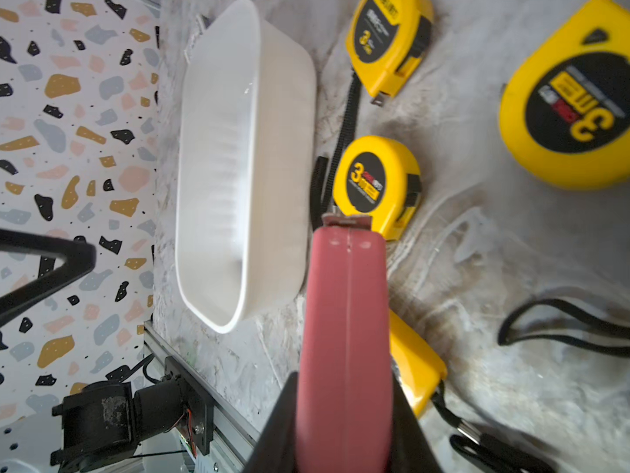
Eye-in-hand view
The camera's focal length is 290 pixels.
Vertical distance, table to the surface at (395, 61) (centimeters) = 2.3
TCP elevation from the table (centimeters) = 9.3
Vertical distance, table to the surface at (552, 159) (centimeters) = 2.7
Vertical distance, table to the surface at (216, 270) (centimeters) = 3.0
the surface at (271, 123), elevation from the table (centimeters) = 5.2
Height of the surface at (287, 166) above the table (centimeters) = 3.4
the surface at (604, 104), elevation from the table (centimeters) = 2.6
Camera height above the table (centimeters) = 16.2
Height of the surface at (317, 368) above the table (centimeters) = 12.1
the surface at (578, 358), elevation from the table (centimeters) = 0.0
